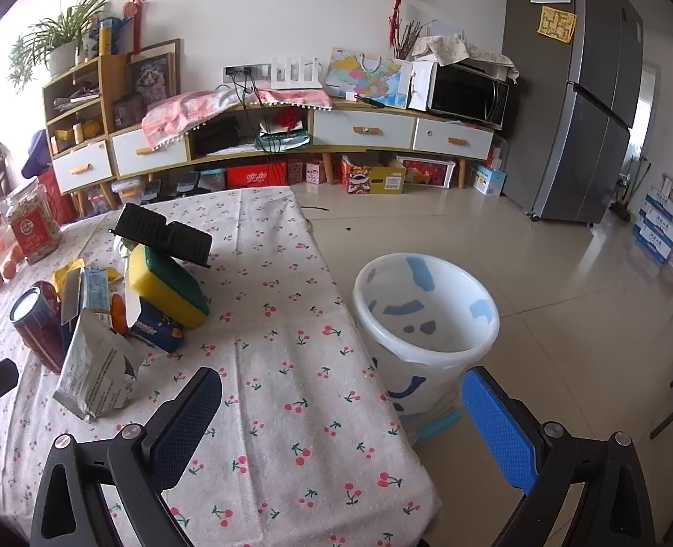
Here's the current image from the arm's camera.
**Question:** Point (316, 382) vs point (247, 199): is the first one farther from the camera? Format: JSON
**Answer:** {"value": false}

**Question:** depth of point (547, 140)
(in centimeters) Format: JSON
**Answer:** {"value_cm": 106.9}

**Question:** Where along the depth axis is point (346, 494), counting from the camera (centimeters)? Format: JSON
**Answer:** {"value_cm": 15.7}

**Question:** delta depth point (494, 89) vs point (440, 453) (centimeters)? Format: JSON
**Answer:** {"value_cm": 61.0}

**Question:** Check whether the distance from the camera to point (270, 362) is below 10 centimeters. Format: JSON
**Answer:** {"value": false}

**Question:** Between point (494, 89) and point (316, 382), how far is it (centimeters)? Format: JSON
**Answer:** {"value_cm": 152.7}

